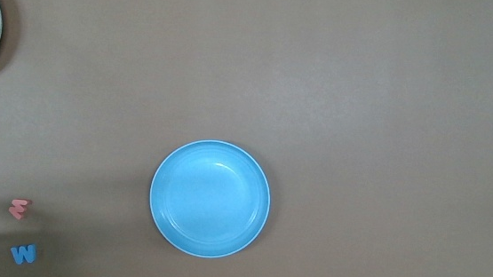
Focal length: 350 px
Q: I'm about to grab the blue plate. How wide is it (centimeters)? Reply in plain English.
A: To fit around the blue plate, the fingers should spread 20 cm.
